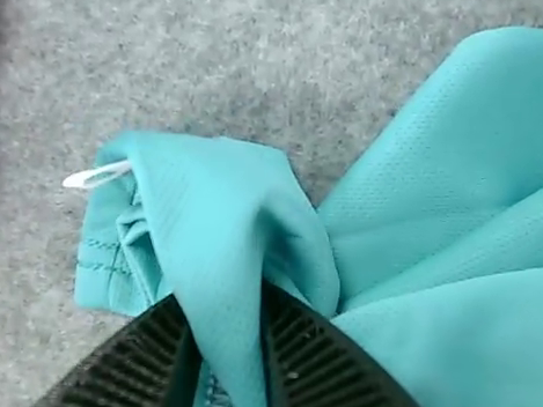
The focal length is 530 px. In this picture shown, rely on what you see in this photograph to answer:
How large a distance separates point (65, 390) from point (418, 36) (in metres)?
0.119

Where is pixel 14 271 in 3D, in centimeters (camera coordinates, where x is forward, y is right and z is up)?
(14.7, -7.3, -1.9)

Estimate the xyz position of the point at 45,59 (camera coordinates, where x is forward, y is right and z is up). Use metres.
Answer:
(0.142, -0.062, 0.039)

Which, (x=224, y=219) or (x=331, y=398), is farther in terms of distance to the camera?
(x=224, y=219)

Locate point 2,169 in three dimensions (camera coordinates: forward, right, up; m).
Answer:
(0.145, -0.075, 0.009)

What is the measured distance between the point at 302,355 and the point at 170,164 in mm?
53

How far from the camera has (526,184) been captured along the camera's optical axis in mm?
138

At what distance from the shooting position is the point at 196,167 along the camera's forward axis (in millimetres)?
122

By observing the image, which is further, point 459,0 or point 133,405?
point 459,0

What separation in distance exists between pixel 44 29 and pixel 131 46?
0.024m

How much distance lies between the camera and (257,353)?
0.381ft

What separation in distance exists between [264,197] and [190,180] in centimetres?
1.7

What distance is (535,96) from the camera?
13.1cm

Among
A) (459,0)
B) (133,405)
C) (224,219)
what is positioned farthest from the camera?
(459,0)

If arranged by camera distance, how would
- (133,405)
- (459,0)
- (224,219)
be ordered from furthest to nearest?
(459,0) > (224,219) > (133,405)

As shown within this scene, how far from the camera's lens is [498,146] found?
0.134 m

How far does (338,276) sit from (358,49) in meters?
0.061

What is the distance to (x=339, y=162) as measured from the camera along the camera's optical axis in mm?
145

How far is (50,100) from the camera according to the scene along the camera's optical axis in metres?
0.143

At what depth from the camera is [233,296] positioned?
114mm

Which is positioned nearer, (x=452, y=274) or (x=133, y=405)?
(x=133, y=405)

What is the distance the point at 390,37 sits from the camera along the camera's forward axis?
0.142 m

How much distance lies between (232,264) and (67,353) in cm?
6.7
